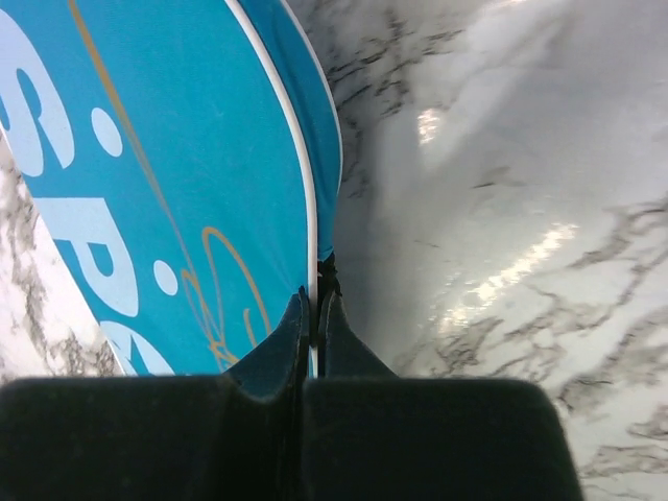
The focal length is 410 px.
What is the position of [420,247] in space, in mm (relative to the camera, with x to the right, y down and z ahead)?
(39, -2, 190)

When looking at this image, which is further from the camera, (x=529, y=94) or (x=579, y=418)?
(x=579, y=418)

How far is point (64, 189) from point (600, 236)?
0.900 ft

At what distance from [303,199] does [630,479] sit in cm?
20.9

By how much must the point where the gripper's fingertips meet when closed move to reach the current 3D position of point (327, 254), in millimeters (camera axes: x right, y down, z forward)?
(2, -19, 8)

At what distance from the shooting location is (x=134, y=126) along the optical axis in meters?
0.18

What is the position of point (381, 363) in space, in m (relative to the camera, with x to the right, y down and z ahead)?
(0.010, 0.024, 0.087)

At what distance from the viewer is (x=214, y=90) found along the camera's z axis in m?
0.15

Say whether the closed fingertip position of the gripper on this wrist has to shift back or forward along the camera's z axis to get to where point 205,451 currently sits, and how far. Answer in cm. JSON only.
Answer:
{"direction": "back", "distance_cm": 11.5}

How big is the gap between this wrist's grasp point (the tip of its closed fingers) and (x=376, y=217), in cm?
6.2

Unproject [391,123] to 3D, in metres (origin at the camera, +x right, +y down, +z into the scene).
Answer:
(0.023, -0.054, 0.171)

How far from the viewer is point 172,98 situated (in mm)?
166

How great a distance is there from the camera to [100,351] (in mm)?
360

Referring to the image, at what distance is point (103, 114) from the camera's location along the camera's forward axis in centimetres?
19.1

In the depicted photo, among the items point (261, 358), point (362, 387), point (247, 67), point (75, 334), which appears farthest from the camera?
point (75, 334)

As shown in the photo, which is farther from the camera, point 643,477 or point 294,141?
point 643,477

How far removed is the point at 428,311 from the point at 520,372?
0.05 meters

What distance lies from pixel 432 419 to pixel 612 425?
0.690 ft

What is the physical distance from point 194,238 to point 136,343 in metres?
0.12

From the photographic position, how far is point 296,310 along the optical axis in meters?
0.13

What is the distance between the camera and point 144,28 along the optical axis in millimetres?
158

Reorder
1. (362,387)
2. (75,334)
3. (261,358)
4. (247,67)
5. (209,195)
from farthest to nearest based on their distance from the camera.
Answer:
(75,334) > (209,195) > (247,67) > (261,358) > (362,387)

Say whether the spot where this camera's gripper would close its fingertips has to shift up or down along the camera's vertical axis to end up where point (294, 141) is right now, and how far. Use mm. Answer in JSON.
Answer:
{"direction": "up", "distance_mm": 59}

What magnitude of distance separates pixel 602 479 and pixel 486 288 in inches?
4.74

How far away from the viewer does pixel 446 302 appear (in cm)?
19.7

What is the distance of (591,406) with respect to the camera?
190 mm

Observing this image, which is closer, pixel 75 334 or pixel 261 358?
pixel 261 358
